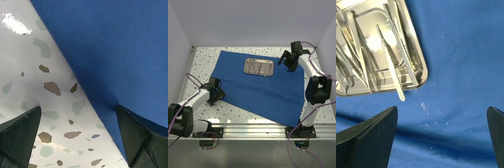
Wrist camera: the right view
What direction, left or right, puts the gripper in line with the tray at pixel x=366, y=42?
Left.
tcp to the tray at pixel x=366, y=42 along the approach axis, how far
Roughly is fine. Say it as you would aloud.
One hundred fifty-one millimetres.
